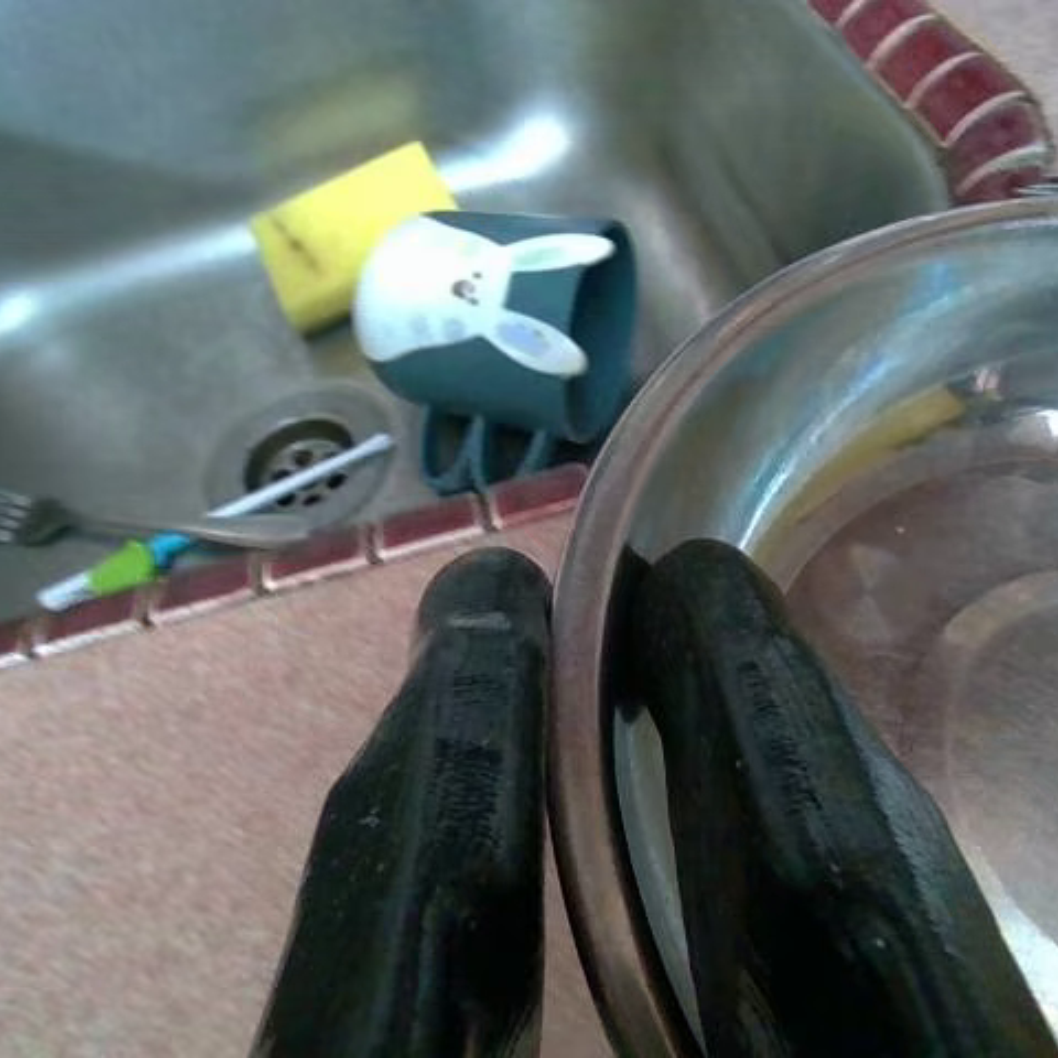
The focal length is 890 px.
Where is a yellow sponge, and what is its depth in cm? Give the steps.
Location: (316, 241)
Opposite edges: (273, 279), (448, 191)
Apparent size = √((448 − 273)² + (279 − 191)²) = 196 px
Actual size ≈ 9.2 cm
Distance from the camera = focal length × actual size ÷ apparent size = 890 × 9.2 ÷ 196 = 41.8 cm
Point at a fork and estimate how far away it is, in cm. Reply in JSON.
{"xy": [3, 516], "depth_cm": 38.6}
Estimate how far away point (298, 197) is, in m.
0.42
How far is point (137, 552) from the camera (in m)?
0.36
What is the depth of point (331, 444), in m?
0.39
